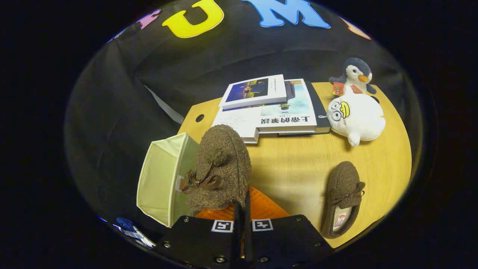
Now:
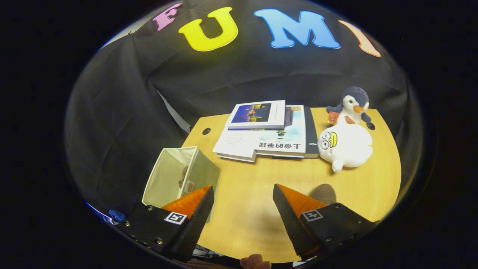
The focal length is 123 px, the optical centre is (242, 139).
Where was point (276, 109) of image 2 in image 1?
[274, 83]
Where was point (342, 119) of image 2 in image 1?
[348, 89]
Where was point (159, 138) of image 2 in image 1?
[152, 134]
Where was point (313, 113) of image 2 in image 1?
[315, 87]
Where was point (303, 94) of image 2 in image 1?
[300, 70]
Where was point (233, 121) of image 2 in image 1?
[227, 100]
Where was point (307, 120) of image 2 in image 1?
[310, 93]
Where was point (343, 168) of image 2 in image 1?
[360, 141]
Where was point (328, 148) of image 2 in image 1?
[340, 119]
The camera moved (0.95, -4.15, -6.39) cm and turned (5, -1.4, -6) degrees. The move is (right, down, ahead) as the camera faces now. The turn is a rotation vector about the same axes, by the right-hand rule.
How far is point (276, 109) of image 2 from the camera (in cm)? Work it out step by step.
Same point in image 1: (274, 83)
Lens distortion: too large to triangulate
Estimated depth ≈ 45.0 cm
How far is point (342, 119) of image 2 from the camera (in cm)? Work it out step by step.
Same point in image 1: (348, 89)
Lens distortion: too large to triangulate
Estimated depth ≈ 29.3 cm
